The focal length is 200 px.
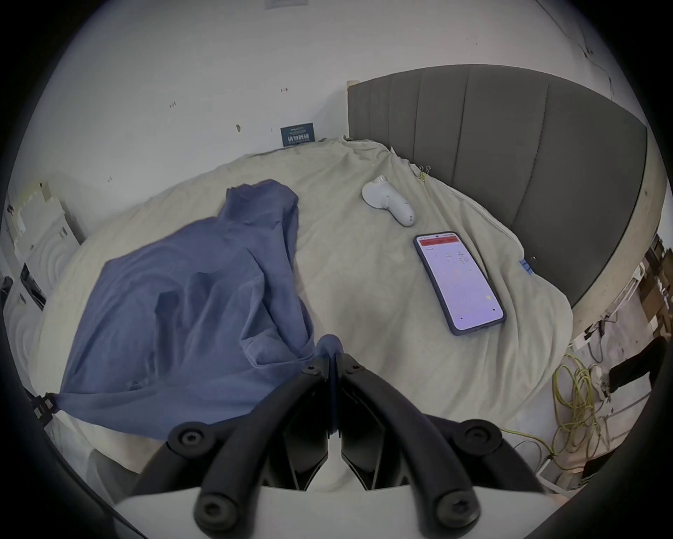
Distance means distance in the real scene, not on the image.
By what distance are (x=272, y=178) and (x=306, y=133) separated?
0.640 m

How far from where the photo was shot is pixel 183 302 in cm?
22.9

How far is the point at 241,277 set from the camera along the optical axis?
0.252 meters

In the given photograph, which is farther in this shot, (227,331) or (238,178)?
(238,178)

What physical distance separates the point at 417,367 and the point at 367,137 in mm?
803

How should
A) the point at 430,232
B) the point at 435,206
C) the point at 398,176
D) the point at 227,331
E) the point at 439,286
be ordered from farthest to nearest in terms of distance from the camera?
1. the point at 398,176
2. the point at 435,206
3. the point at 430,232
4. the point at 439,286
5. the point at 227,331

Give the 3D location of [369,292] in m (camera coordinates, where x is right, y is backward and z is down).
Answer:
(0.039, -0.234, 0.026)

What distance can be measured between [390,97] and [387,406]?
0.690m

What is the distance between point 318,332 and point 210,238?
27.2 centimetres

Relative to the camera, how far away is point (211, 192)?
51.8cm

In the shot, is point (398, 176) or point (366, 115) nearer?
point (398, 176)

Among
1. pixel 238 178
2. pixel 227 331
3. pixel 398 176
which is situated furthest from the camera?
pixel 238 178

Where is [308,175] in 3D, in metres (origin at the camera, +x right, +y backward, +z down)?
(-0.074, -0.478, -0.246)

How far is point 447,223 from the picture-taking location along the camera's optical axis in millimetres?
303

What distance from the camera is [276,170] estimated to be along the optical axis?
1.812 feet

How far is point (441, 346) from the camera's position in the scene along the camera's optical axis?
7.08 inches

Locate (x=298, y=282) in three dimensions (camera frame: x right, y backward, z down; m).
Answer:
(-0.050, -0.252, 0.016)

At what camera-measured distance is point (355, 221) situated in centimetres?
32.4

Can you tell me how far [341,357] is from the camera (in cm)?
9.8

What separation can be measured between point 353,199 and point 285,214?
13.5cm

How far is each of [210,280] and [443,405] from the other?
324 mm

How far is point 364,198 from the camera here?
0.361 meters

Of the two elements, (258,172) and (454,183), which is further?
(258,172)
